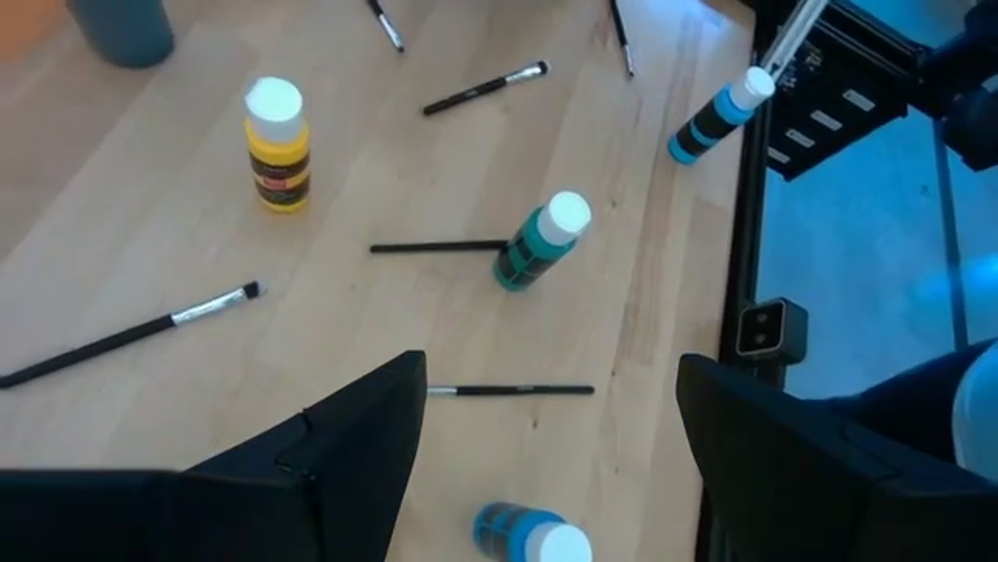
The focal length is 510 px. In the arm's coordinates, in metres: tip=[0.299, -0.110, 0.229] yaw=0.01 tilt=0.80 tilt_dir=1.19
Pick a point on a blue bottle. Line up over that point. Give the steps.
Blue bottle: at (530, 536)
Going straight down, the gripper lands at: (383, 449)
Offset right in the image ≈ 0.063 m
Offset up in the image ≈ -0.046 m
Image right, in the arm's axes = (cos(yaw), sin(yaw)) = (cos(0.01), sin(0.01)) = (1.000, 0.010)
Image up, in the arm's axes = (-sin(yaw), cos(yaw)) = (-0.010, 1.000)
Move = offset right × image right + offset up × image up = 0.063 × (1.000, 0.010) + (-0.046) × (-0.010, 1.000) = (0.063, -0.045) m
Target = tip + move = (0.299, -0.110) + (0.063, -0.045) = (0.362, -0.155) m
Length of the move = √(0.063² + (-0.045)²) = 0.077 m
Lined up before moving (within 0.02 m)? 0.077 ≥ 0.02, so no
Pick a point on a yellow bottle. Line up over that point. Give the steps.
Yellow bottle: at (276, 144)
Going straight down, the gripper lands at: (383, 449)
Offset right in the image ≈ -0.082 m
Offset up in the image ≈ 0.148 m
Image right, in the arm's axes = (cos(yaw), sin(yaw)) = (cos(0.01), sin(0.01)) = (1.000, 0.010)
Image up, in the arm's axes = (-sin(yaw), cos(yaw)) = (-0.010, 1.000)
Move = offset right × image right + offset up × image up = -0.082 × (1.000, 0.010) + 0.148 × (-0.010, 1.000) = (-0.083, 0.147) m
Target = tip + move = (0.299, -0.110) + (-0.083, 0.147) = (0.216, 0.037) m
Length of the move = √((-0.083)² + 0.147²) = 0.169 m
Lined up before moving (within 0.02 m)? 0.169 ≥ 0.02, so no
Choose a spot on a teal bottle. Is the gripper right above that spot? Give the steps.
Teal bottle: at (541, 245)
Going straight down, the gripper lands at: (383, 449)
Offset right in the image ≈ 0.074 m
Offset up in the image ≈ 0.115 m
Image right, in the arm's axes = (cos(yaw), sin(yaw)) = (cos(0.01), sin(0.01)) = (1.000, 0.010)
Image up, in the arm's axes = (-sin(yaw), cos(yaw)) = (-0.010, 1.000)
Move = offset right × image right + offset up × image up = 0.074 × (1.000, 0.010) + 0.115 × (-0.010, 1.000) = (0.073, 0.116) m
Target = tip + move = (0.299, -0.110) + (0.073, 0.116) = (0.372, 0.006) m
Length of the move = √(0.073² + 0.116²) = 0.137 m
Lined up (within 0.02 m)? 0.137 ≥ 0.02, so no
